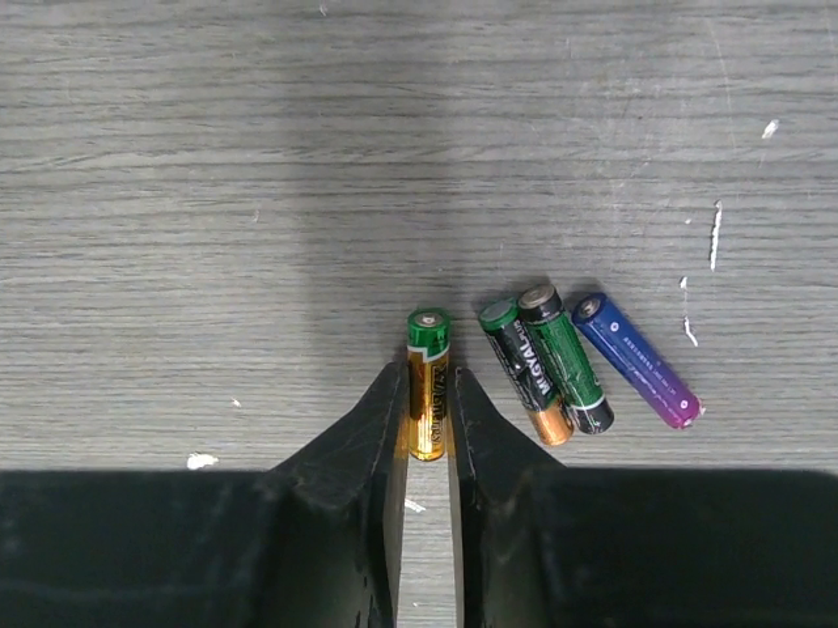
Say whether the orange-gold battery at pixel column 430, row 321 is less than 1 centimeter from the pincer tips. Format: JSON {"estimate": false}
